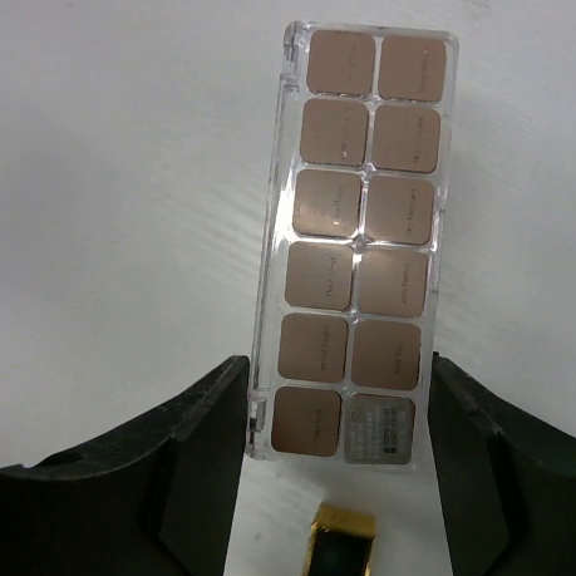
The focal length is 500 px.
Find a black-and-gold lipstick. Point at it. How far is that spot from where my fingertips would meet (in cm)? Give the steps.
Where the fingertips would meet: at (337, 368), depth ≈ 14.9 cm
Black-and-gold lipstick: at (339, 571), depth ≈ 16.4 cm
Ahead = object depth - fingertip depth = 16.4 - 14.9 = 1.5 cm
Right of the fingertips ≈ 0.1 cm
Down from the fingertips ≈ 7.0 cm
Straight-line distance = √(ahead² + right² + down²) = √(1.5² + 0.1² + 7.0²) = 7.2 cm
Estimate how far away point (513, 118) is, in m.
0.20
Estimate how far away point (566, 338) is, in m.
0.18
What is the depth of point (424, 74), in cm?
14.0
